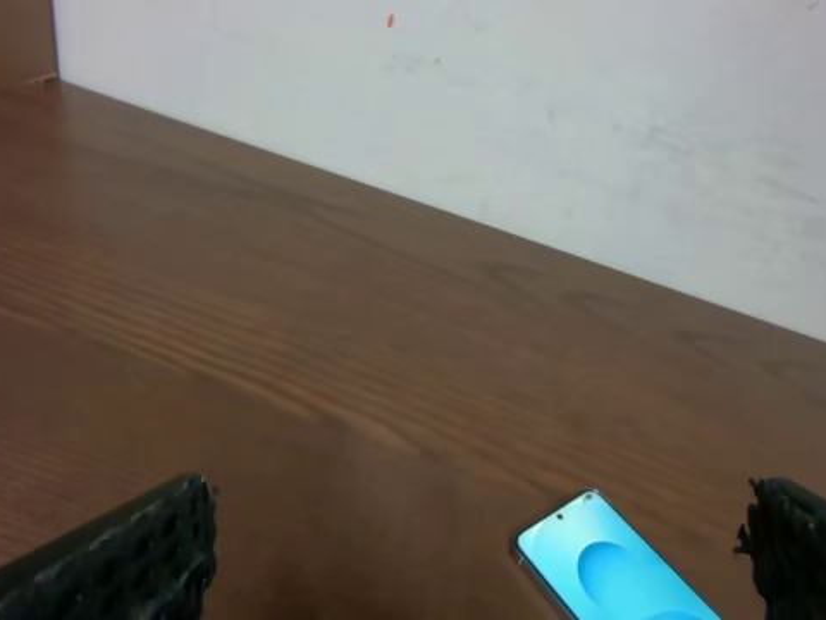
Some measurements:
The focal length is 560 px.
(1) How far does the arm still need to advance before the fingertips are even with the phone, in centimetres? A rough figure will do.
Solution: 12
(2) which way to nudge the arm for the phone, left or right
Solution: right
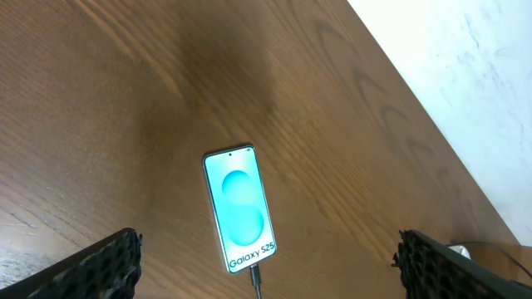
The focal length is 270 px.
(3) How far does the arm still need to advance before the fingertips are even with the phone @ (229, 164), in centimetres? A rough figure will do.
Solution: 22
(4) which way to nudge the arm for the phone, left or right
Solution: left
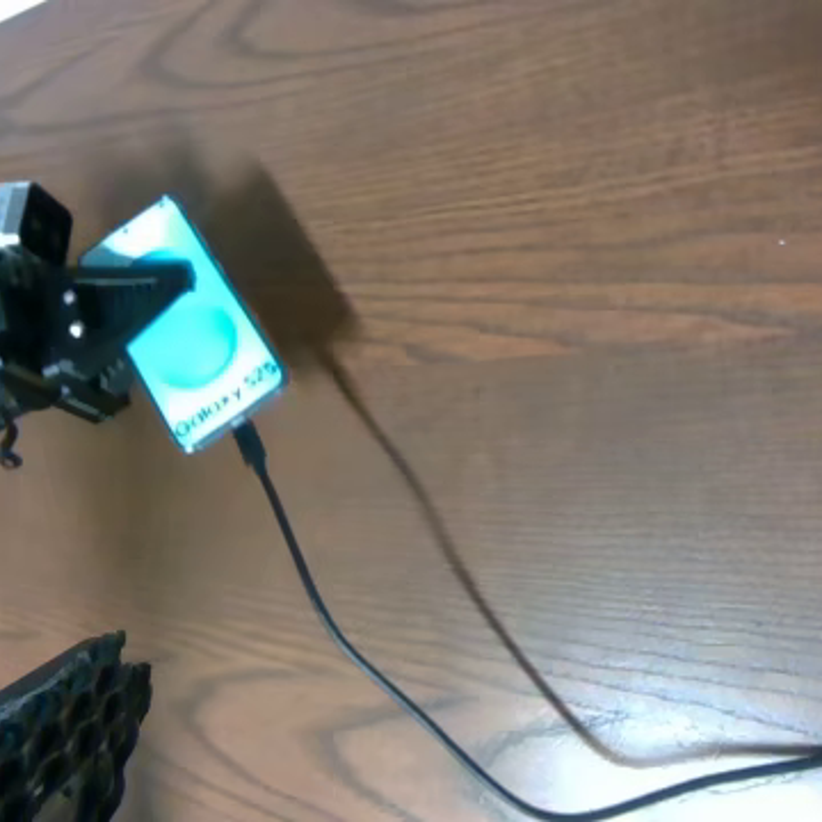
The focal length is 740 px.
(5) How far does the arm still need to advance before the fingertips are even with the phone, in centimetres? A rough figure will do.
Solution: 30
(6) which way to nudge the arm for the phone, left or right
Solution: left
